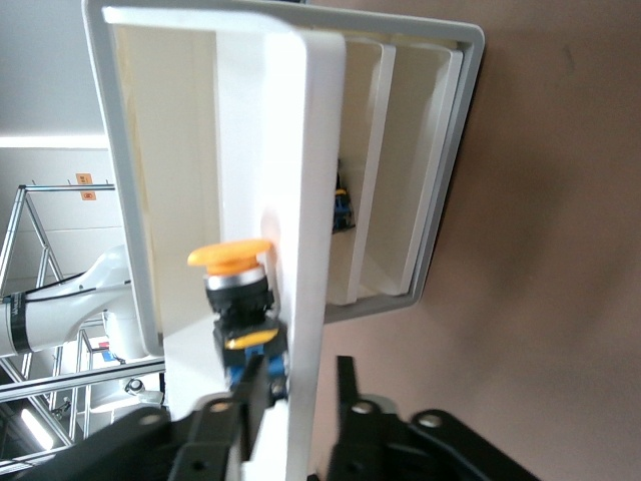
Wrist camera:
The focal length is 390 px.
> Quick one: depth of the drawer at column 290, row 199? Give it in cm.
Maybe 13.7 cm.
> Quick one: depth of the button at column 238, row 291? Give it in cm.
Maybe 17.9 cm.
> Quick one: depth of the point at column 344, row 365? Give it in cm.
Maybe 15.2 cm.
> Quick one: depth of the point at column 405, row 206? Give it in cm.
Maybe 41.4 cm.
> Quick one: depth of the point at column 626, row 249? Give it in cm.
Maybe 23.7 cm.
> Quick one: depth of the point at column 489, row 381? Give it in cm.
Maybe 35.2 cm.
